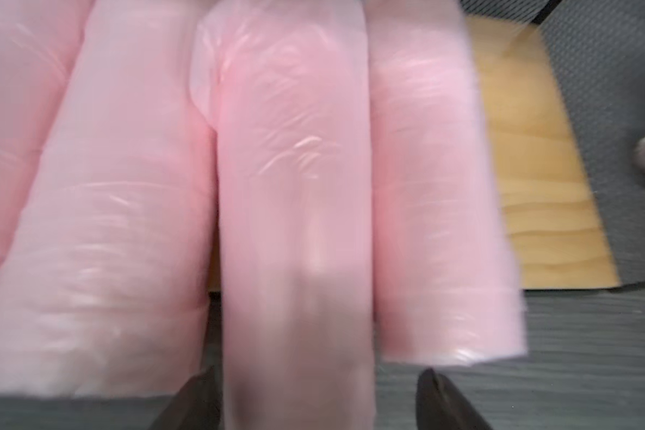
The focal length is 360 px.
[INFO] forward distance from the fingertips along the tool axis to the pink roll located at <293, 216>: 0.022 m
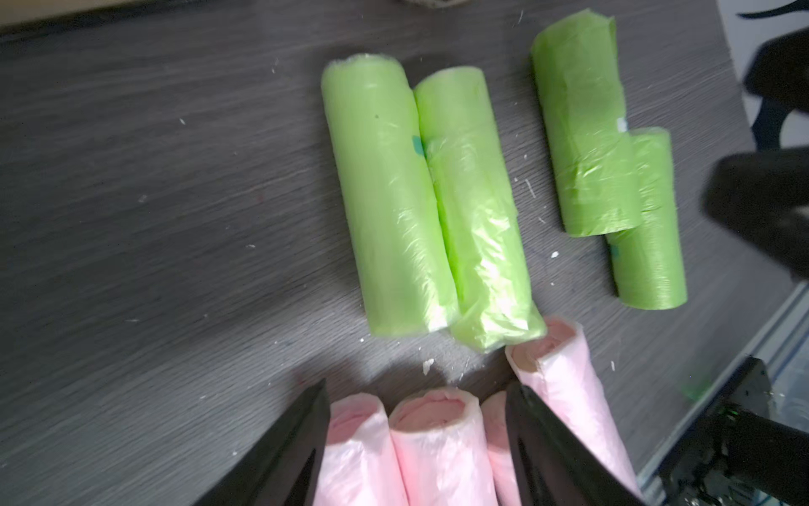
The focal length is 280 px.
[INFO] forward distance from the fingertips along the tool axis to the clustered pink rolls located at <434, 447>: 0.024 m
